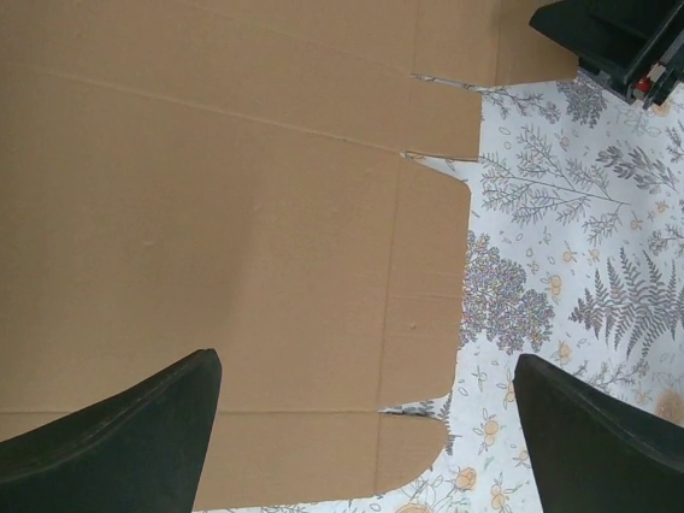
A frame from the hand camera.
range to the cardboard at column 149, row 195 from gripper tips	8.3in
